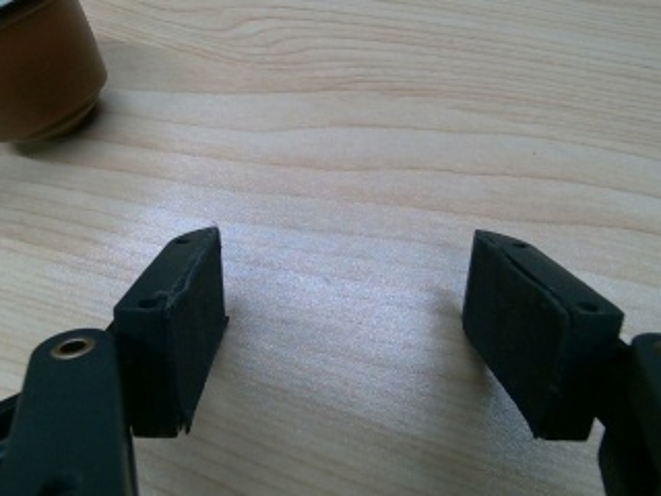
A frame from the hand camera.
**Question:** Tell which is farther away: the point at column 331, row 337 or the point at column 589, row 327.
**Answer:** the point at column 331, row 337

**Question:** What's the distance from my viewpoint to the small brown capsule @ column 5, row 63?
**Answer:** 99 millimetres

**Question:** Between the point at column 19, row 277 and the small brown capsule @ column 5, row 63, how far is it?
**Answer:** 51 millimetres

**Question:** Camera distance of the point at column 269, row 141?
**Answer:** 134 millimetres

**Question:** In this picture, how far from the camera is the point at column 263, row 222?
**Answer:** 120 millimetres

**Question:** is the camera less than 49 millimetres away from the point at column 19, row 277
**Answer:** no

